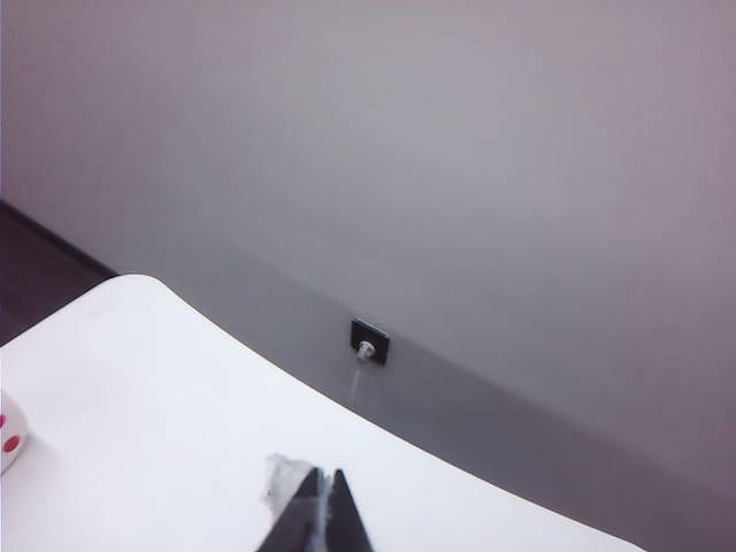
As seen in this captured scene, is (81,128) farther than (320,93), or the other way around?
(81,128)

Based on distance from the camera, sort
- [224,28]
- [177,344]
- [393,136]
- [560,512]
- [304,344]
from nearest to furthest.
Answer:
[177,344]
[393,136]
[224,28]
[560,512]
[304,344]

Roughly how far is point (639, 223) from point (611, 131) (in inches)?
4.69

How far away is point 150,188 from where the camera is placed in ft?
4.05

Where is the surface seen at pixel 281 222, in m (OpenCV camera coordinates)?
(-0.184, -0.102, 1.029)

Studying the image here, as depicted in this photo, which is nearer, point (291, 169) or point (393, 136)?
point (393, 136)

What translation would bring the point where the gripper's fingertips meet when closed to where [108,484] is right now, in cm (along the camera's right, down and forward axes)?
(-23.9, 15.9, 39.5)

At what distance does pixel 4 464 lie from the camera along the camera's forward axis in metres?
0.49

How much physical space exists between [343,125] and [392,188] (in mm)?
123

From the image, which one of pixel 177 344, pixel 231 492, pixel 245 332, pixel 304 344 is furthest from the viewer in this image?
pixel 245 332

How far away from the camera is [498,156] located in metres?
0.70

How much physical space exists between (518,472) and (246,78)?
0.87m

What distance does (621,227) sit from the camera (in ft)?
2.14

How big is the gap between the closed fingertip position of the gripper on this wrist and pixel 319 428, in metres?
0.48

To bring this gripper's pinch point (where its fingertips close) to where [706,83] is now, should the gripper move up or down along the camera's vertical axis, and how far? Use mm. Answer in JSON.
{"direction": "up", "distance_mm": 229}

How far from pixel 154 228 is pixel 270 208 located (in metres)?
0.46

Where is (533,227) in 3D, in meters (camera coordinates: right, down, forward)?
(0.218, -0.065, 0.721)

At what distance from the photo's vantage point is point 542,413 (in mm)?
896

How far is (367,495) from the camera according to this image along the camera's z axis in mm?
508

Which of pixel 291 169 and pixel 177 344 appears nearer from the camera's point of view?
pixel 177 344

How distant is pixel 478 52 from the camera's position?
64.2 centimetres

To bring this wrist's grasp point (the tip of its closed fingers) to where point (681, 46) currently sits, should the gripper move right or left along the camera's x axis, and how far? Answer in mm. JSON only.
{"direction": "right", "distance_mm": 315}

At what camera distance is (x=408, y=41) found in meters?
0.69

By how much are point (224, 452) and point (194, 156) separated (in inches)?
28.59

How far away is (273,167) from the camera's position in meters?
0.96

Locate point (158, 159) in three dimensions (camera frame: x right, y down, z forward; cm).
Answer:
(-47.6, -25.3, 115.4)

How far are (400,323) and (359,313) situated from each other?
97 millimetres
